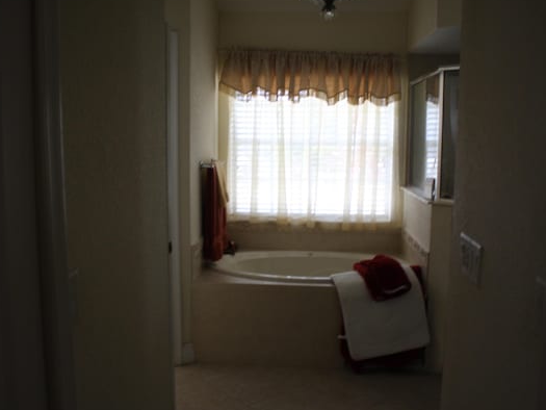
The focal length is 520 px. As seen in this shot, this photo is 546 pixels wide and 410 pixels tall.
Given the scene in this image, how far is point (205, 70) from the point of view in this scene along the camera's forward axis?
361 cm

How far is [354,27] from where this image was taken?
13.7 ft

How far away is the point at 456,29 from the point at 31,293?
3.03m

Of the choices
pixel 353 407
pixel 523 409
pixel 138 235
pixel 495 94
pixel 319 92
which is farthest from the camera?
pixel 319 92

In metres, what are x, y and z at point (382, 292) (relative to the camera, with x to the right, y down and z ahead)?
(0.68, 0.55, 3.24)

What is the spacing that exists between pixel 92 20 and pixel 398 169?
10.9ft

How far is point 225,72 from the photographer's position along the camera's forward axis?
412cm

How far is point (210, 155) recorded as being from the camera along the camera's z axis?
12.8 ft

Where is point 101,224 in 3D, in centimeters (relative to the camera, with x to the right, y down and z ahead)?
(-44, 5, 131)

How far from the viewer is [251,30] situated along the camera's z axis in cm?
417

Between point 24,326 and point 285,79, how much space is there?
3503 millimetres

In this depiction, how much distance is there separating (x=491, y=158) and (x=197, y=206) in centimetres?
241

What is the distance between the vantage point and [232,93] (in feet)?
13.6

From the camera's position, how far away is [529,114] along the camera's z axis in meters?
1.04

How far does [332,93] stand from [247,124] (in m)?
0.73

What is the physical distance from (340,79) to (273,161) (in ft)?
2.79

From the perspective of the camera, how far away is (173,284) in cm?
313

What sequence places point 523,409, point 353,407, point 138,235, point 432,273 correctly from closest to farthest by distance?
point 523,409
point 138,235
point 353,407
point 432,273

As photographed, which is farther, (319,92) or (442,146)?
(319,92)

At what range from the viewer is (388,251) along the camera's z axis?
4.34 m

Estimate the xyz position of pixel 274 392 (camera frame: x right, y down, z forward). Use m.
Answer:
(0.01, 1.07, 2.93)

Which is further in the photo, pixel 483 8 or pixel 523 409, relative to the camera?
pixel 483 8

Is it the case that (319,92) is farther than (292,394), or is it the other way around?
(319,92)
